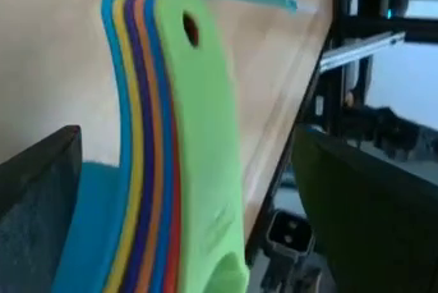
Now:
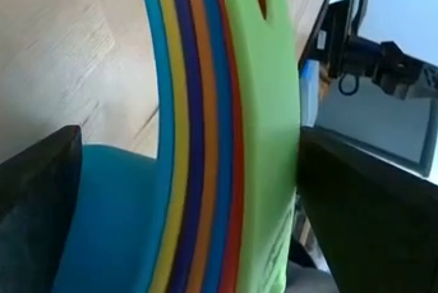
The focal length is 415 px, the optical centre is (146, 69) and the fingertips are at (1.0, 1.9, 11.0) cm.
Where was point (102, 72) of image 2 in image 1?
[107, 121]
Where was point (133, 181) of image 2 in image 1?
[106, 188]
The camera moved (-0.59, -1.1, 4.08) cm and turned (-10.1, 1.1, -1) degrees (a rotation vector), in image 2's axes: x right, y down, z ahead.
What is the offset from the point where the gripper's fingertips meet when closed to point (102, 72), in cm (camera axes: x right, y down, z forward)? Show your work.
Match in image 1: (107, 121)
Lens distortion: small
Corrected for the turn = (107, 121) rotated by (10.1, -1.1, 1) degrees = (99, 47)
Disparity in y = 47 - 72 = -25 px
Pixels from centre = 47 - 69 = -22 px
Depth = (focal length * move down - pixels from centre * move ahead) / disparity = (415 * (-1.1) - (-22) * 4.08) / (-25) = (-456.5 - (-89.76)) / (-25) = -366.74 / (-25) = 14.7 cm
Right of the camera = (x - centre x) * depth / focal length = (102 - 146) * 14.7 / 415 = -1.6 cm
Down from the camera = (y - centre y) * depth / focal length = (72 - 69) * 14.7 / 415 = 0.1 cm
Offset = (right, down, depth) - fingertips = (-1.6, 0.1, 14.7) - (1.0, 1.9, 11.0) = (-2.6, -1.8, 3.7) cm
Is that point where the fingertips would close? no
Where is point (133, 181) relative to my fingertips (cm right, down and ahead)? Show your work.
Match in image 1: (106, 188)
Lens distortion: small
Corrected for the turn = (106, 188) rotated by (10.1, -1.1, 1) degrees = (98, 111)
Disparity in y = 111 - 181 = -70 px
Pixels from centre = 111 - 69 = 42 px
Depth = (focal length * move down - pixels from centre * move ahead) / disparity = (415 * (-1.1) - 42 * 4.08) / (-70) = (-456.5 - 171.36) / (-70) = -627.86 / (-70) = 9.0 cm
Right of the camera = (x - centre x) * depth / focal length = (133 - 146) * 9.0 / 415 = -0.3 cm
Down from the camera = (y - centre y) * depth / focal length = (181 - 69) * 9.0 / 415 = 2.4 cm
Offset = (right, down, depth) - fingertips = (-0.3, 2.4, 9.0) - (1.0, 1.9, 11.0) = (-1.3, 0.5, -2.0) cm
Is that point where the fingertips would close? yes
